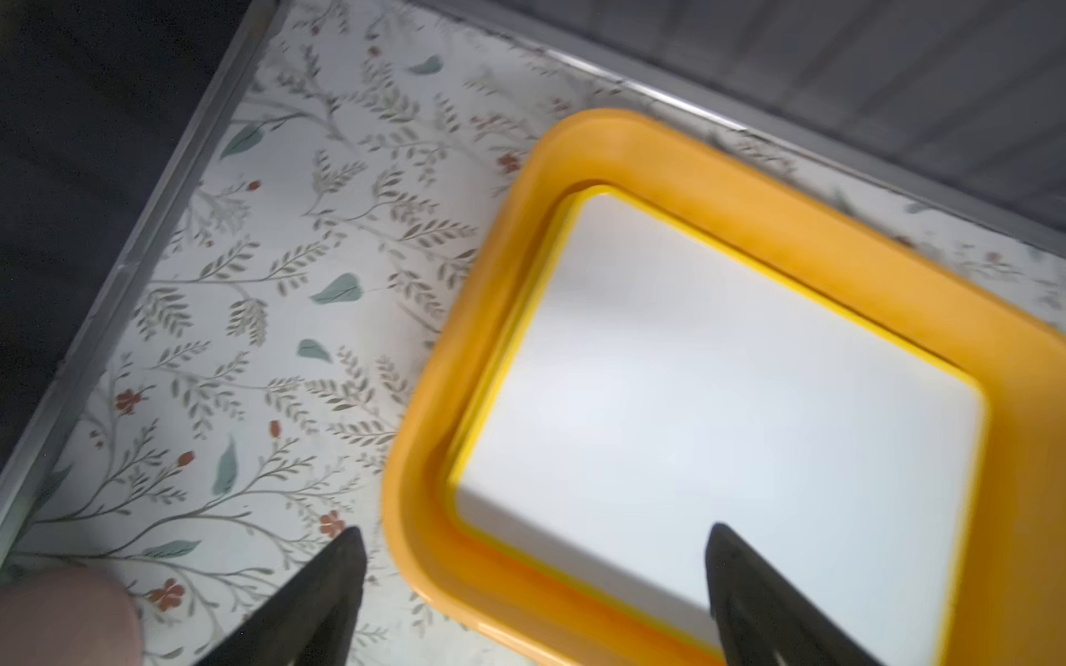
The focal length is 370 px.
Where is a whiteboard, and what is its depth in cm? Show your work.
Position in the image: (697, 400)
Endpoints: (517, 348), (955, 564)
Apparent span = √((955 − 517)² + (564 − 348)²) = 488 px
True span ≈ 28.3 cm
Depth = focal length × true span ÷ apparent span = 370 × 28.3 ÷ 488 = 21.5 cm
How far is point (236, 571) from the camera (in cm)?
21.4
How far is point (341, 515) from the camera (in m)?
0.224
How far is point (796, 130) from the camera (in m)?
0.320
